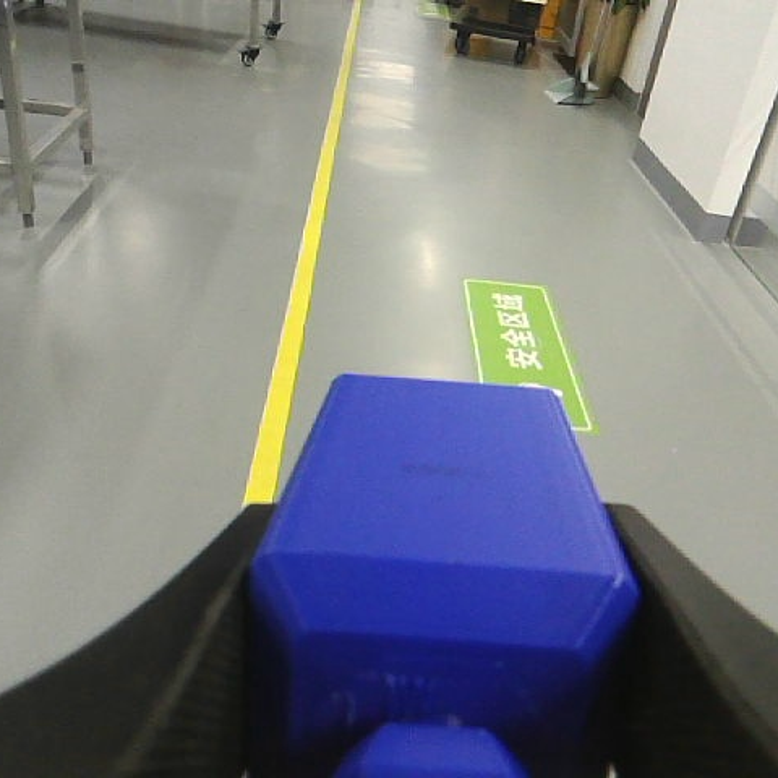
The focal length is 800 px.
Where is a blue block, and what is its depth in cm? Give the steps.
Position in the image: (441, 579)
Endpoints: (251, 577), (631, 575)
Span in the image = √((631 − 251)² + (577 − 575)²) = 380 px
Actual span ≈ 4.4 cm
Distance from the camera = focal length × actual span ÷ span in the image = 800 × 4.4 ÷ 380 = 9.3 cm
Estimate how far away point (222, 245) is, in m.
2.473
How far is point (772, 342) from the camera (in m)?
2.479
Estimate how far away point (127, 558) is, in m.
1.397
